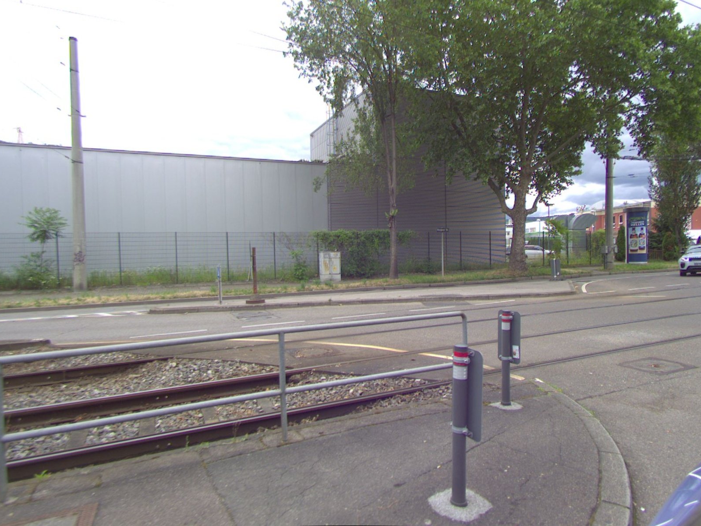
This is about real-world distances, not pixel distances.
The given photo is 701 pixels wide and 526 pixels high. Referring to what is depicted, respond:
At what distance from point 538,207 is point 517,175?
388cm

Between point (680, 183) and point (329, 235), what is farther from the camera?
point (680, 183)

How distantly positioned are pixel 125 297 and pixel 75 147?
7.49 m

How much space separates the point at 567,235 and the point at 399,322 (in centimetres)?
2778

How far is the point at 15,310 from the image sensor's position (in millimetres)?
15361

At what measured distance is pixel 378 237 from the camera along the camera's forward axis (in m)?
25.8

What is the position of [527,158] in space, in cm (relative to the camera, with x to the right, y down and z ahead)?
(1064, -607, 2601)

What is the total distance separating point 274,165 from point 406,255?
9795 millimetres

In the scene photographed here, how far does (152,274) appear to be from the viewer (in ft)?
73.2

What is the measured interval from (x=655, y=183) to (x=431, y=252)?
59.4 ft

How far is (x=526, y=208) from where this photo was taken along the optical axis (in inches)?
1008

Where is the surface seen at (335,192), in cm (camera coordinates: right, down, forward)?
(-96, -440, 2812)

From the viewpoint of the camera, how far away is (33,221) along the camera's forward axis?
19.7m

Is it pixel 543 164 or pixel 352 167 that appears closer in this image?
pixel 352 167

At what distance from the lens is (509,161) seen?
97.0 ft

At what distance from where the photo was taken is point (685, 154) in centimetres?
3066

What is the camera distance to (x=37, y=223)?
19666mm

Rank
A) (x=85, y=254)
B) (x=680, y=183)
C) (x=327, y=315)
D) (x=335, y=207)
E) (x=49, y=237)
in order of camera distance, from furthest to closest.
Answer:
(x=680, y=183), (x=335, y=207), (x=85, y=254), (x=49, y=237), (x=327, y=315)

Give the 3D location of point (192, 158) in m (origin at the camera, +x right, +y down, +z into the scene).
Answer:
(-9.13, -5.78, 25.13)

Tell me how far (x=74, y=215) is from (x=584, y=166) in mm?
29212

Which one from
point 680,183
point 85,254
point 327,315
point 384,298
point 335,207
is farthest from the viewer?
point 680,183

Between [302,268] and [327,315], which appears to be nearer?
[327,315]

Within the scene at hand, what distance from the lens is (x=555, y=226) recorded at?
106 ft
